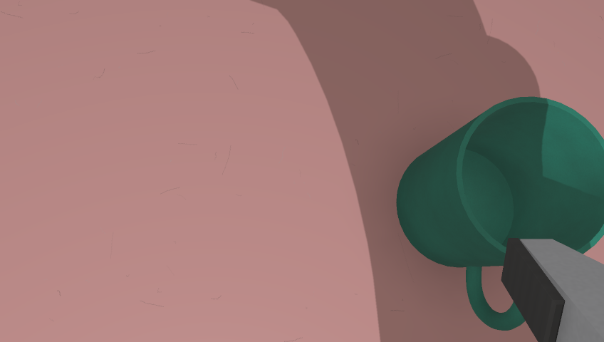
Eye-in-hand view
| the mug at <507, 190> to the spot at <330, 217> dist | 129 millimetres |
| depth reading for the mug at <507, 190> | 400 millimetres |
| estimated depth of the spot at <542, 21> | 432 millimetres |
